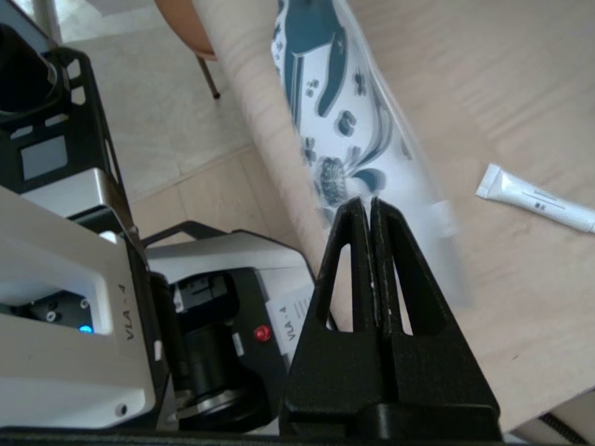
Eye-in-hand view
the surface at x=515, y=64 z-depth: 10 in
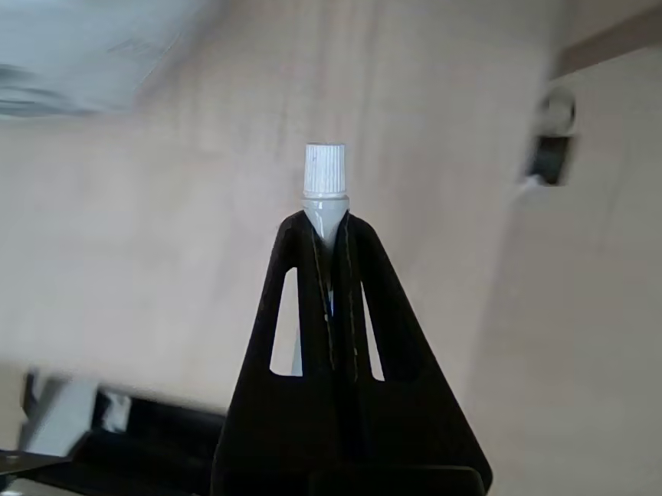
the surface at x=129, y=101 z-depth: 8 in
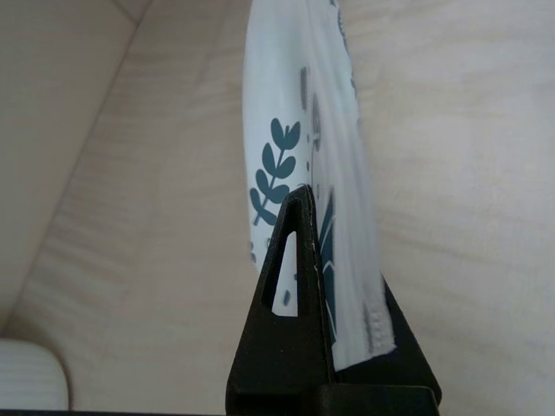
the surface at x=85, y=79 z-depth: 12 in
